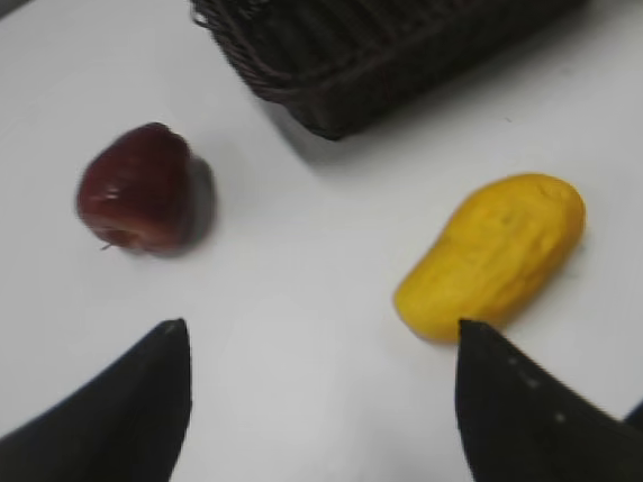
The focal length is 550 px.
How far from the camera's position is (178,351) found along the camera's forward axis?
0.11m

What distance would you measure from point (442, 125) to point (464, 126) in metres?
0.01

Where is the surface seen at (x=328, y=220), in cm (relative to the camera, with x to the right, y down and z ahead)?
(0.4, -1.2, 33.5)

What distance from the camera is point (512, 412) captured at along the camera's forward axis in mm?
93

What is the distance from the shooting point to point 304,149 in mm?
355

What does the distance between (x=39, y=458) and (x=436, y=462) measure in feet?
0.82

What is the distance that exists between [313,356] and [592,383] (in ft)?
0.47

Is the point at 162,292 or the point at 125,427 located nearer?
the point at 125,427

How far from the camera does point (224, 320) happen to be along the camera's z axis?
1.067 feet

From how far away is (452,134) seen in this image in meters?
0.34

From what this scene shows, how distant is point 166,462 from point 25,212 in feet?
1.07

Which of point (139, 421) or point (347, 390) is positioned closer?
point (139, 421)

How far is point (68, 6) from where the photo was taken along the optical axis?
438 mm

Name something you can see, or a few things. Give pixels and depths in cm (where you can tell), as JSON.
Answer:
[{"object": "dark red apple", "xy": [142, 189], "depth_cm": 32.1}, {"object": "mango", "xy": [495, 253]}]

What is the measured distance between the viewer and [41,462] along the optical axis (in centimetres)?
6.9

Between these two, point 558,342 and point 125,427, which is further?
point 558,342

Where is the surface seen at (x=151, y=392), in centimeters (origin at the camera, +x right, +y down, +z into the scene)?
(-2.9, 2.6, 9.5)

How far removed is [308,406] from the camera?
0.992 feet
